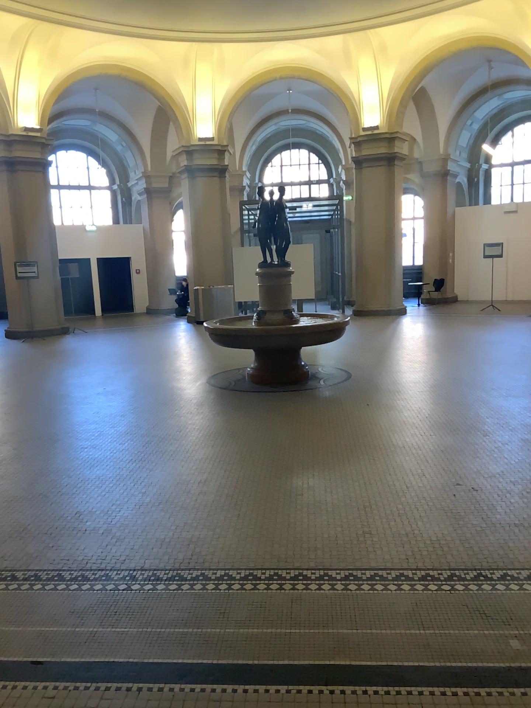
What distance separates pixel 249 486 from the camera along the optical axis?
4121mm

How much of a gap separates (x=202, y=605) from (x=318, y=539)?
33.0 inches

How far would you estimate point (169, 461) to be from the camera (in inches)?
184

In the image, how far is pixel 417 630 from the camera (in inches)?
96.0

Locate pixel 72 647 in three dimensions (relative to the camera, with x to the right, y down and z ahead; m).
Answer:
(-0.79, 1.24, 2.42)

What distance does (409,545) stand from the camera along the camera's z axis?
3.15m

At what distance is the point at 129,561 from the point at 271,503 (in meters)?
1.04

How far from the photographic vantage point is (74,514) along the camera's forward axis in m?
3.73

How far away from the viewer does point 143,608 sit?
268 centimetres

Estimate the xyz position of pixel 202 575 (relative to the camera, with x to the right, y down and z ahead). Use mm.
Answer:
(-314, 1151, 2949)

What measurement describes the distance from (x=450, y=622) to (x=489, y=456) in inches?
86.4

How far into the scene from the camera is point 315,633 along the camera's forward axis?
96.4 inches

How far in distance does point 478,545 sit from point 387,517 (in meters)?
0.57

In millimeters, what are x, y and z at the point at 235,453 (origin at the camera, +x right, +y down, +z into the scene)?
(-242, 887, 4848)

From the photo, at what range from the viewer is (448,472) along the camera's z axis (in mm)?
4168

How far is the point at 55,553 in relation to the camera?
3.24 m
